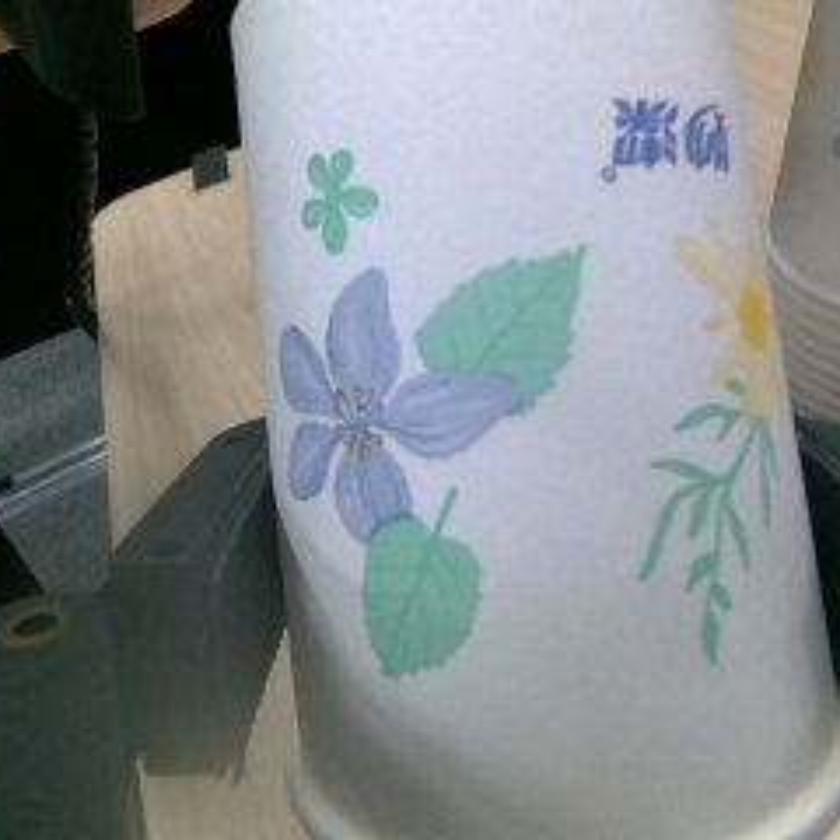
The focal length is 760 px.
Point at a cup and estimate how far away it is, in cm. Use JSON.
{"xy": [565, 680], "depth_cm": 5.5}
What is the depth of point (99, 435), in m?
1.296
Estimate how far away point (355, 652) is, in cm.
6.1
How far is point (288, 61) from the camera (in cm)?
6.2
